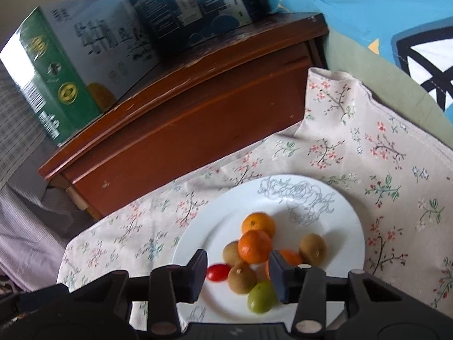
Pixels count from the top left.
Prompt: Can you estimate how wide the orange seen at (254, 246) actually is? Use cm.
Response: It measures about 3.1 centimetres.

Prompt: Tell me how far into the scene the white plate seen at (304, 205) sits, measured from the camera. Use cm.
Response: It's roughly 26.4 centimetres from the lens.

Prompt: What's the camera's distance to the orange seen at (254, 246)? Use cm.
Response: 21.6 centimetres.

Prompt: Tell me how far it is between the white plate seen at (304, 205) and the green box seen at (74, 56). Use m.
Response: ~0.353 metres

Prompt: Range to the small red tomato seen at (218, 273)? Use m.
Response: Approximately 0.237 metres.

